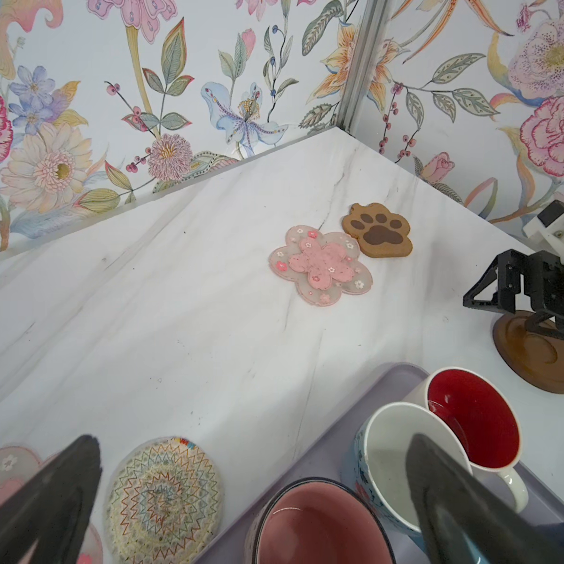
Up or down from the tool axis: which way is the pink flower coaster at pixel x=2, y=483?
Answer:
down
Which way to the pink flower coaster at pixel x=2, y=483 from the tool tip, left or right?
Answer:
left
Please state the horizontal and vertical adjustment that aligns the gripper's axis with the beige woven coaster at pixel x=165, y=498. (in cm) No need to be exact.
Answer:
8 centimeters left; 22 centimeters down
